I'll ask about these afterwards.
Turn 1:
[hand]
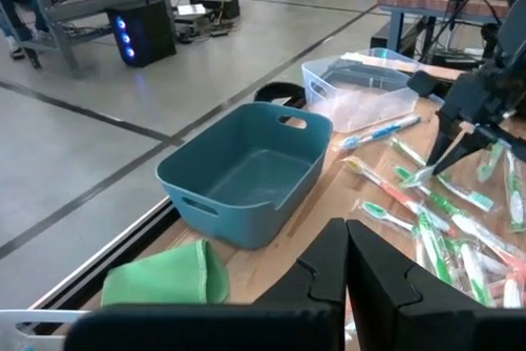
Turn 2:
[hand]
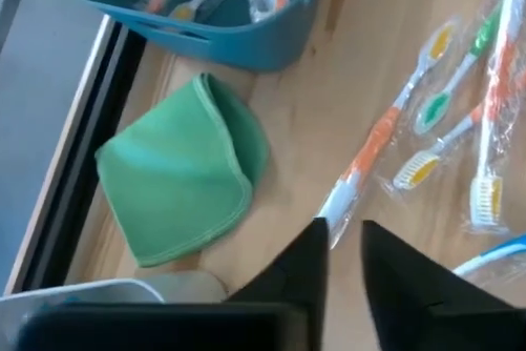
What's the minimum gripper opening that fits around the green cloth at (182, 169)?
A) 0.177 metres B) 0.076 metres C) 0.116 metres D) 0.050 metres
C
